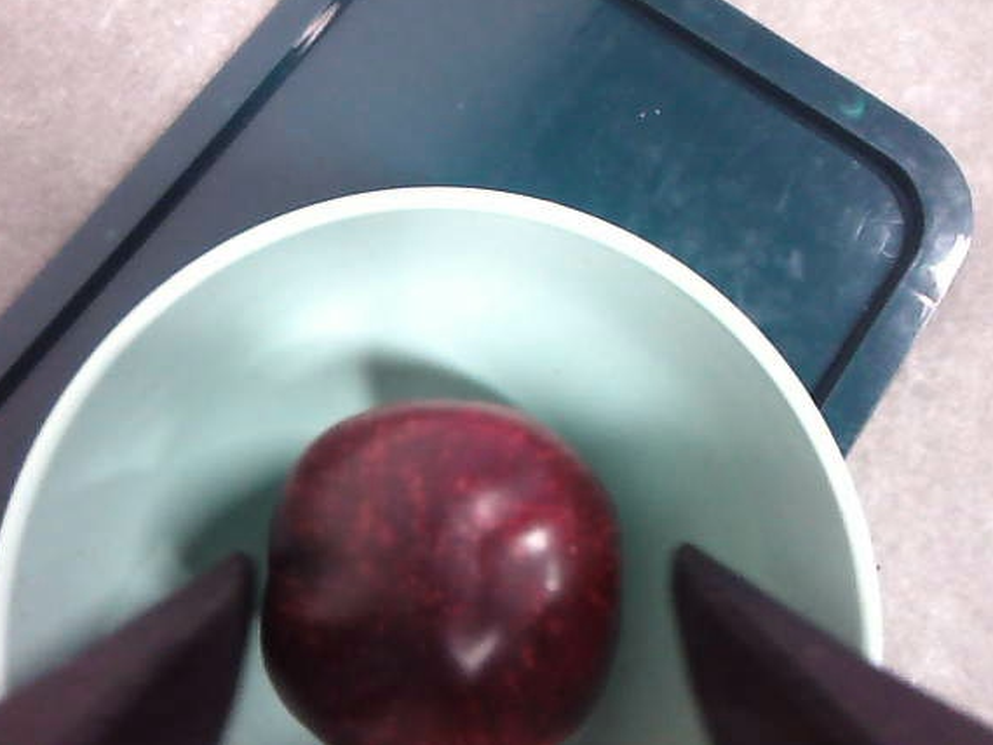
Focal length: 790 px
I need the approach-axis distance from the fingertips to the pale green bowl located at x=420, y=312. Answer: approx. 40 mm
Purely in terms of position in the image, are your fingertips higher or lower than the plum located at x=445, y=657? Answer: higher
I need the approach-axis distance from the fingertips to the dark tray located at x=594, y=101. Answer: approx. 95 mm
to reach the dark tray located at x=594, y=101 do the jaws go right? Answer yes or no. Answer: yes
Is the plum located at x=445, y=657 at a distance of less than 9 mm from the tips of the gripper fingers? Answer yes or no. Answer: no
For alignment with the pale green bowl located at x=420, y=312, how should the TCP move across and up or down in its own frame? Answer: left by 10 mm, then up by 30 mm
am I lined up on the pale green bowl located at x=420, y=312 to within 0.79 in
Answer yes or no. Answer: no
